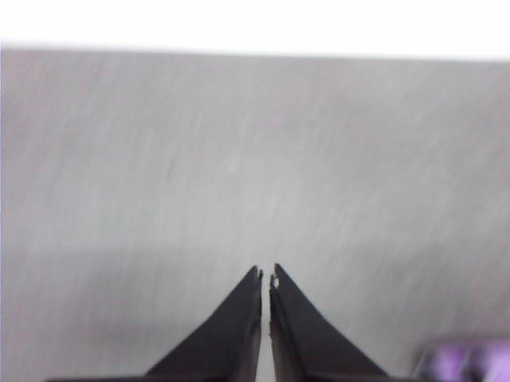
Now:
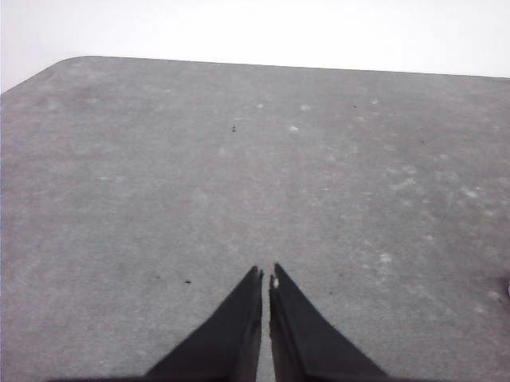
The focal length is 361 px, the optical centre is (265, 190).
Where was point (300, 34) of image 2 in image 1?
[240, 12]
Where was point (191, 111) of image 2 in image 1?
[125, 138]
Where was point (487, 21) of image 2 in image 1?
out of view
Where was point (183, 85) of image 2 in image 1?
[112, 90]
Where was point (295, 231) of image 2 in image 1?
hidden
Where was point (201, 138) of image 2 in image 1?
[139, 187]
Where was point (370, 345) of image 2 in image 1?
out of view
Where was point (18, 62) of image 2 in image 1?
out of view
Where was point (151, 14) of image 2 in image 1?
out of view
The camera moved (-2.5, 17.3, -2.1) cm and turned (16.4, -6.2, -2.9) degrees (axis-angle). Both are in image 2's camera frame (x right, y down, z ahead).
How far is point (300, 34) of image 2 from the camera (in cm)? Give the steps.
In image 1: (240, 12)
Lens distortion: small
With the camera's turn undone = (240, 12) rotated by (-16.4, 6.2, 2.9) degrees = (286, 127)
Disparity in y = 127 - 34 = 93 px
Pixels from centre = 127 - 190 = -63 px
Depth = (focal length · move down - pixels from centre · move ahead) / disparity = (361 · 17.3 - (-63) · (-2.1)) / 93 = (6245.3 - 132.3) / 93 = 6113 / 93 = 65.7 cm
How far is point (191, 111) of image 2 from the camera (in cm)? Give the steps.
In image 1: (125, 138)
Lens distortion: small
With the camera's turn undone = (125, 138) rotated by (-16.4, 6.2, 2.9) degrees = (169, 236)
Disparity in y = 236 - 111 = 125 px
Pixels from centre = 236 - 190 = 46 px
Depth = (focal length · move down - pixels from centre · move ahead) / disparity = (361 · 17.3 - 46 · (-2.1)) / 125 = (6245.3 - (-96.6)) / 125 = 6341.9 / 125 = 50.7 cm
